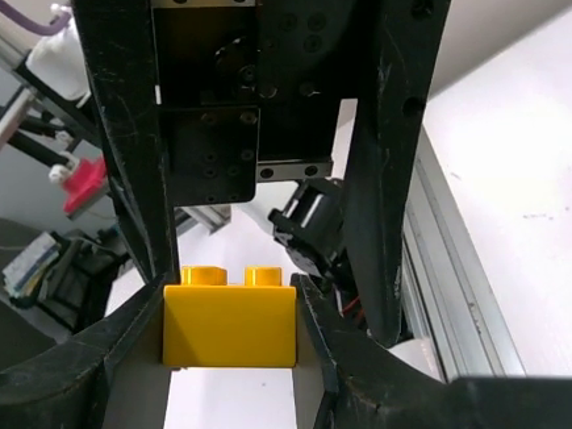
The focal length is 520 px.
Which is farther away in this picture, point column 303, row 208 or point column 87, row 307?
Point column 87, row 307.

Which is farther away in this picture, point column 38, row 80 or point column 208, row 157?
Point column 38, row 80.

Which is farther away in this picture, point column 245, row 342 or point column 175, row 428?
Point column 175, row 428.

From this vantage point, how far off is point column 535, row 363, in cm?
Roughly 42.4 cm.

